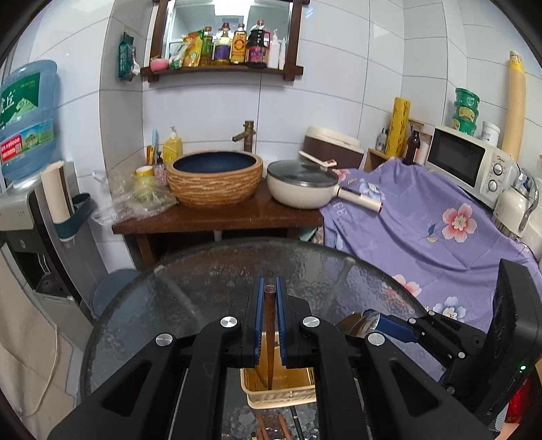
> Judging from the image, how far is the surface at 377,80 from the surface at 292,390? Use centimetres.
around 139.4 cm
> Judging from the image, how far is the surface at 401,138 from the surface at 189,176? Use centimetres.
around 107.0 cm
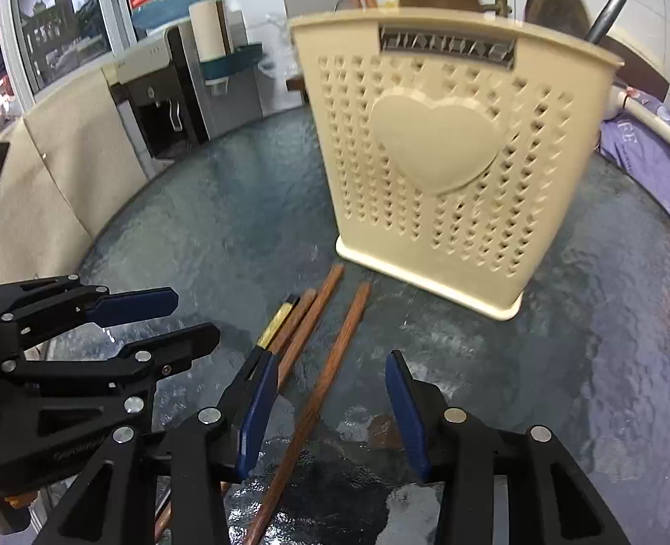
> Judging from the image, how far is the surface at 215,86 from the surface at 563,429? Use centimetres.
around 87.4 cm
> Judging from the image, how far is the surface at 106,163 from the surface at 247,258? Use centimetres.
around 89.6 cm
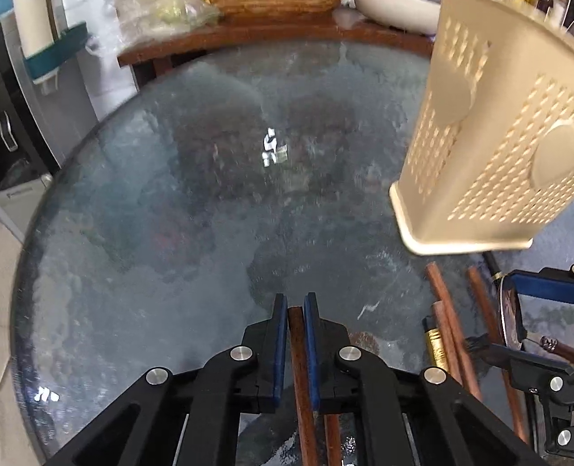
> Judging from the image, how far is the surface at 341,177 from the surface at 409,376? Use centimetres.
around 16.1 cm
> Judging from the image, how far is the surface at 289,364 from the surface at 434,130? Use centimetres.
around 14.5 cm
